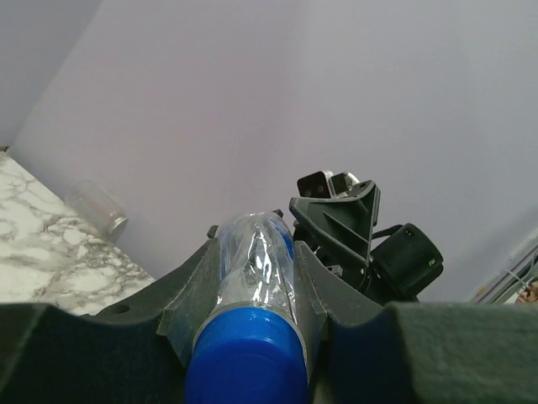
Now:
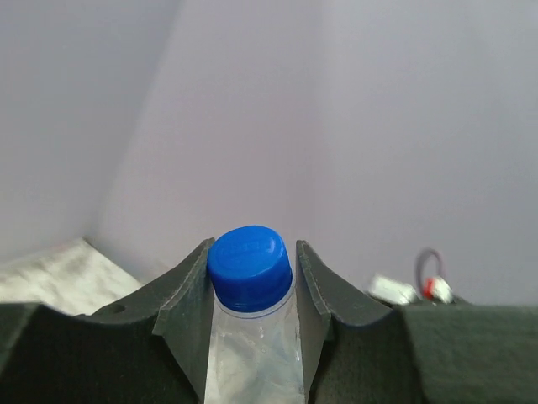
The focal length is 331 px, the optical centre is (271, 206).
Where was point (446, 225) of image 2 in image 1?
[398, 173]
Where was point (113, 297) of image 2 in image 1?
[29, 207]
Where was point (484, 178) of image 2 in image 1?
[437, 131]
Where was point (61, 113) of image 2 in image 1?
out of view
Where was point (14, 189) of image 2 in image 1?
out of view
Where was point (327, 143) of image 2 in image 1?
[297, 76]
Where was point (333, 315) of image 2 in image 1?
on the gripper
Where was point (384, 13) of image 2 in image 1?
out of view
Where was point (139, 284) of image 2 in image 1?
[63, 203]
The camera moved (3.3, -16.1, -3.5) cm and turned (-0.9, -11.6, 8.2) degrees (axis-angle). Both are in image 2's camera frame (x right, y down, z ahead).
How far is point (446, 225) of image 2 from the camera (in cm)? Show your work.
Same point in image 1: (398, 173)
Lens distortion: small
Corrected for the turn = (398, 173) rotated by (0.9, 11.6, -8.2) degrees = (475, 139)
Shift in y = 139 − 225 = -86 px
Pixels from centre = 139 − 206 = -67 px
Depth = (focal length × move down − pixels from centre × move ahead) / shift = (331 × (-16.1) − (-67) × (-3.5)) / (-86) = (-5329.1 − 234.5) / (-86) = -5563.6 / (-86) = 64.7 cm
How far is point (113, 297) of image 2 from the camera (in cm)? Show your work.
Same point in image 1: (29, 207)
Lens distortion: small
Corrected for the turn = (29, 207) rotated by (0.9, 11.6, -8.2) degrees = (121, 228)
Shift in y = 228 − 297 = -69 px
Pixels from centre = 228 − 206 = 22 px
Depth = (focal length × move down − pixels from centre × move ahead) / shift = (331 × (-16.1) − 22 × (-3.5)) / (-69) = (-5329.1 − (-77)) / (-69) = -5252.1 / (-69) = 76.1 cm
